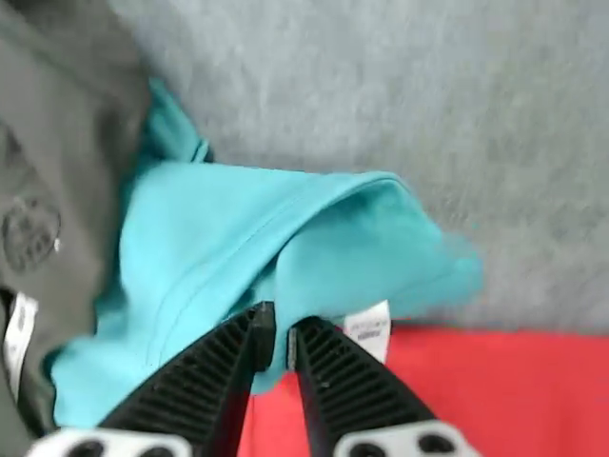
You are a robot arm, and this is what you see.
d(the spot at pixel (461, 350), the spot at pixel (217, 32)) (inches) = 6.8
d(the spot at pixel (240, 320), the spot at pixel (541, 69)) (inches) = 6.1
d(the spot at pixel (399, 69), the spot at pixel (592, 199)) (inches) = 4.0
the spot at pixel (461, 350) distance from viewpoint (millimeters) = 197
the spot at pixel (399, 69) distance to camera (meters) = 0.175
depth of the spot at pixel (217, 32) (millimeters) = 172
